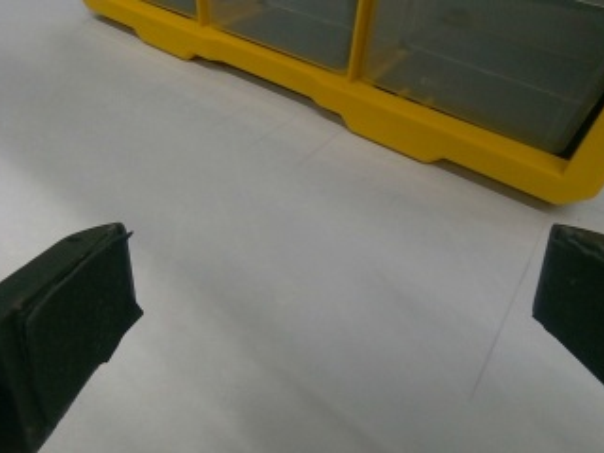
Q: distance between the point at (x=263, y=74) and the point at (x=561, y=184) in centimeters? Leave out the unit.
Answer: 18.3
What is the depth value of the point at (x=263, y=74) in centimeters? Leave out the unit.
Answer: 26.8
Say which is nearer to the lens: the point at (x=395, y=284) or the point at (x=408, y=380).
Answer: point at (x=408, y=380)
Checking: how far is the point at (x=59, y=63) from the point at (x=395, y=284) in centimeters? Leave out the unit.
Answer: 27.6
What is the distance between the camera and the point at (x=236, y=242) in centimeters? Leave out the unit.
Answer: 18.0
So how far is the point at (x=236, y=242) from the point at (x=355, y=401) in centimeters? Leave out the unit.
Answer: 8.2
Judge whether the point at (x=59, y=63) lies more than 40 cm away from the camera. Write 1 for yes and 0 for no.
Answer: 0
